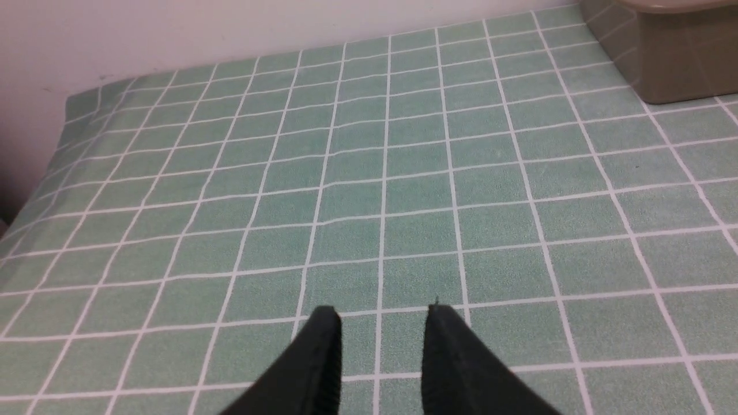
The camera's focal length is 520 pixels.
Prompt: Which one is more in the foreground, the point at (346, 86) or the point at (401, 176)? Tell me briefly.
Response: Looks like the point at (401, 176).

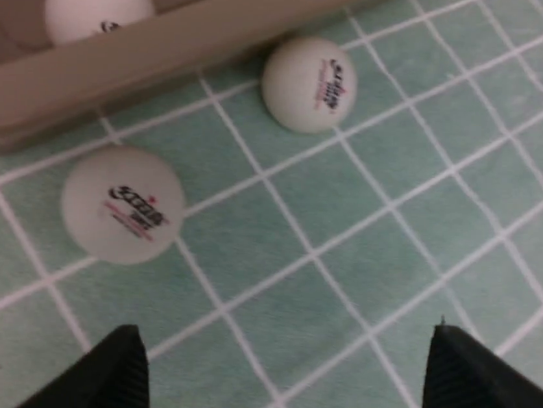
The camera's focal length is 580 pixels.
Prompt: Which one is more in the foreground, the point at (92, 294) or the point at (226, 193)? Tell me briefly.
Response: Looks like the point at (92, 294).

